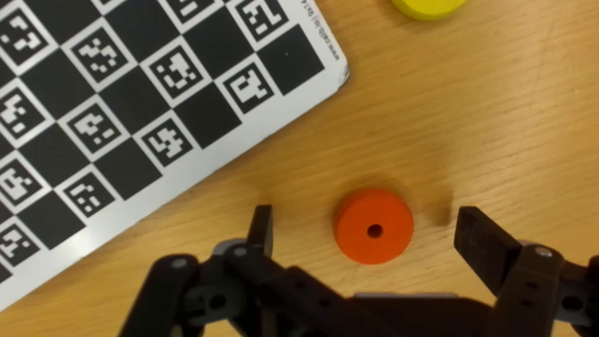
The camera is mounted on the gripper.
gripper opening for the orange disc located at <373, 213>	3.7 cm
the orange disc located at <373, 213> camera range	15.6 cm
